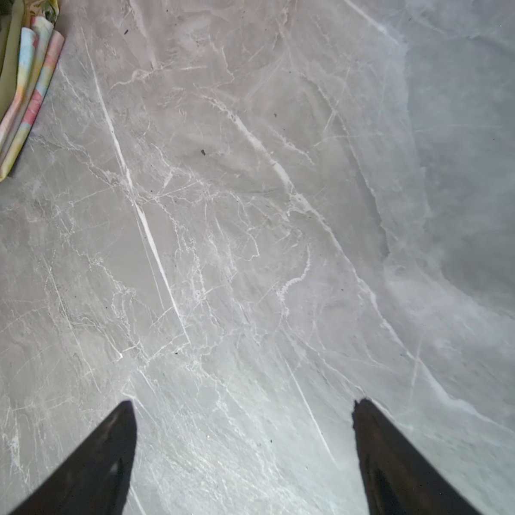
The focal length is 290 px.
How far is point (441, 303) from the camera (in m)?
0.18
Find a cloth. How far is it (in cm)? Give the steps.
Position in the image: (58, 40)
Opposite edges: (4, 176), (60, 34)
Size in pixels = √((60 - 4)² + (176 - 34)²) = 153 px
True size ≈ 17.7 cm
Depth = focal length × true size / size in pixels = 290 × 17.7 / 153 = 33.5 cm
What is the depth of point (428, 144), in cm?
19.5
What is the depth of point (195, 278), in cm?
24.3
